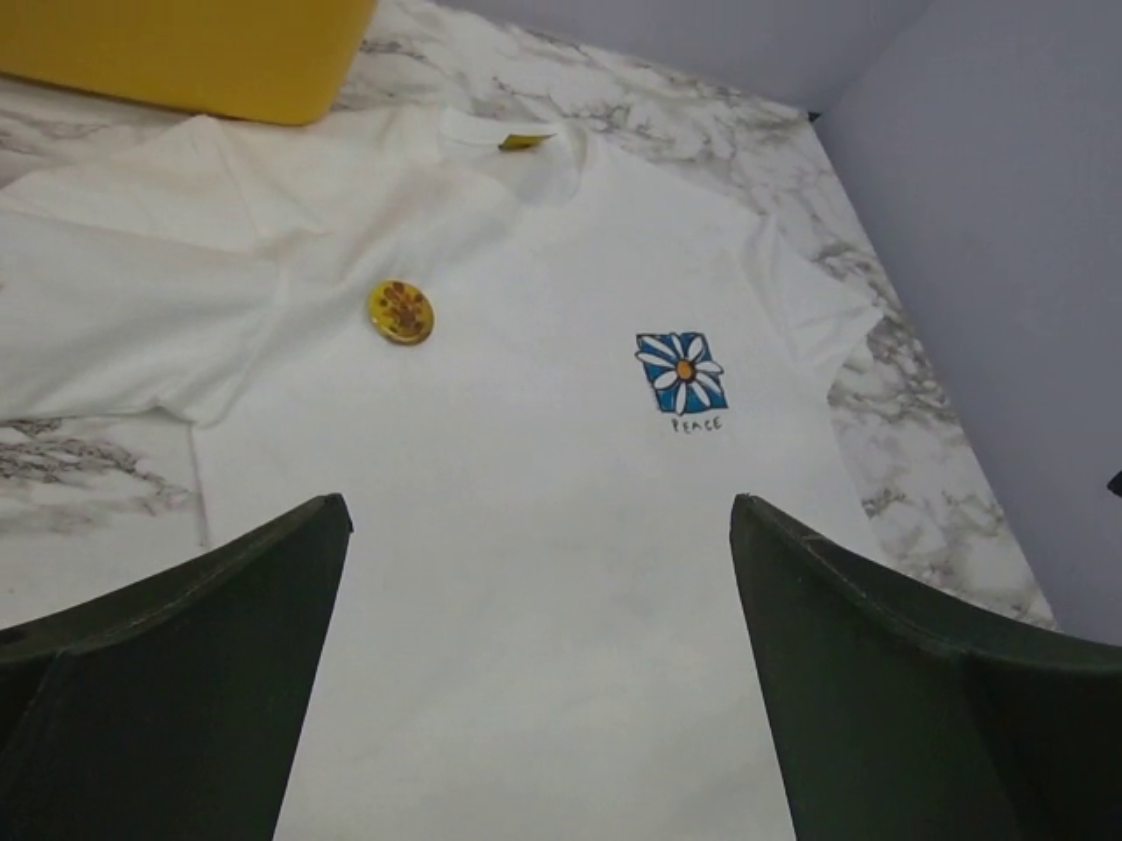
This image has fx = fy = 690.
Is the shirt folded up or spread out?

Mostly spread out

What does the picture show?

A white shirt with a daisy print and a yellow-and-brown pin lies on a marble-patterned surface, with dark gripper fingers in front and part of a yellow object behind.

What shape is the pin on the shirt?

The pin is round.

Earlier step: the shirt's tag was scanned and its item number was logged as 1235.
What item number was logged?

The logged item number was 1235.

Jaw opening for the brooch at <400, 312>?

4.2 cm

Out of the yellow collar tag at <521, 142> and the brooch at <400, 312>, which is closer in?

The brooch

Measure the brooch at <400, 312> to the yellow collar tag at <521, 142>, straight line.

21.4 cm

